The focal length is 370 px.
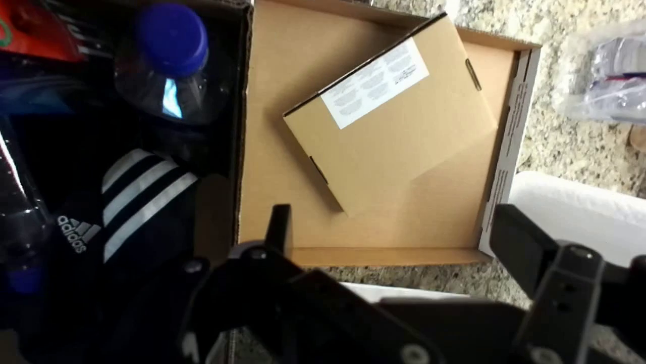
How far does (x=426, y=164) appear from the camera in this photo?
0.489 m

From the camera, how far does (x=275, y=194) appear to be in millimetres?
490

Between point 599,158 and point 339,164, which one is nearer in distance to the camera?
point 339,164

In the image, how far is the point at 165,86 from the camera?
0.649ft

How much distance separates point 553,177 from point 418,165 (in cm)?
24.3

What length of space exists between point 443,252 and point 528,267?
466 millimetres

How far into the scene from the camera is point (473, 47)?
524 millimetres

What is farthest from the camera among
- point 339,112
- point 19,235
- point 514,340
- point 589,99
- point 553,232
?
point 589,99

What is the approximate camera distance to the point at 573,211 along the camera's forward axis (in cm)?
47.8

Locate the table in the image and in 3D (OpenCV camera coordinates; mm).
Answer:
[550,146], at (371, -60, 610)

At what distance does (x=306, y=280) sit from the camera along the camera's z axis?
9.5 cm

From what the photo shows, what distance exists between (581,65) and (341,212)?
45.3 cm

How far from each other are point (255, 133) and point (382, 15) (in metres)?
0.212

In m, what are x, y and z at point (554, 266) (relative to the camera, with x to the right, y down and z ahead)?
(0.066, 0.024, 0.107)

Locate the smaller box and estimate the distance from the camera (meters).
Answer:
(404, 127), 0.468 meters

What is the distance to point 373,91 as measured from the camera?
1.471 feet

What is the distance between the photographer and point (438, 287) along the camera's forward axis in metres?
0.610

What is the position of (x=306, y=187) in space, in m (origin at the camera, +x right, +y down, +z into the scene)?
(-0.026, 0.006, 0.499)

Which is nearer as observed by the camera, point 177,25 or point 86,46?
point 177,25
